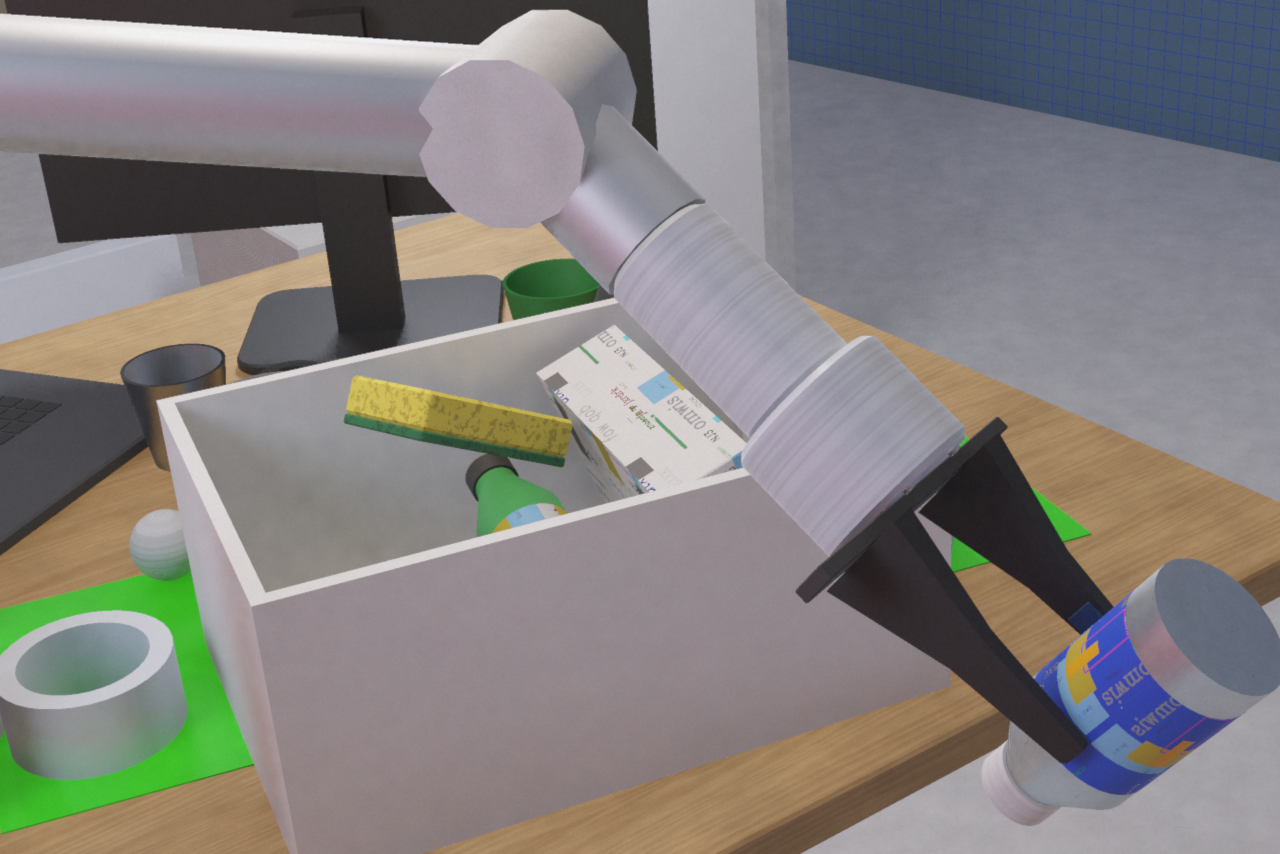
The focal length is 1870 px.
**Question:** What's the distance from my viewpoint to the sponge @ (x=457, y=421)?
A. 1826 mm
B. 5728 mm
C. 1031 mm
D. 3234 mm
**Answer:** C. 1031 mm

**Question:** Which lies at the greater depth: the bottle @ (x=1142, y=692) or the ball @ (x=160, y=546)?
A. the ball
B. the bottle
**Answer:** A. the ball

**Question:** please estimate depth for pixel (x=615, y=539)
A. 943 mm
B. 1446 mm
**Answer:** A. 943 mm

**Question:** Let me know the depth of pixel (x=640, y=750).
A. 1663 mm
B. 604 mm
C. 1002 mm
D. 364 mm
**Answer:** C. 1002 mm

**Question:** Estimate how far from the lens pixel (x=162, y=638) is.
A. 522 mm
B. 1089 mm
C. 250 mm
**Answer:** B. 1089 mm

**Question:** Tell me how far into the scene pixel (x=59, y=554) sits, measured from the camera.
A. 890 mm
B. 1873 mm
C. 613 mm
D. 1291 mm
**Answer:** D. 1291 mm

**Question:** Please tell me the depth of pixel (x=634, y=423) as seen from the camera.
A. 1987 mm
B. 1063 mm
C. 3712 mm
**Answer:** B. 1063 mm

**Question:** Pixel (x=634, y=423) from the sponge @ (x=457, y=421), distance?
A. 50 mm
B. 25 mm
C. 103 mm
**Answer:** C. 103 mm

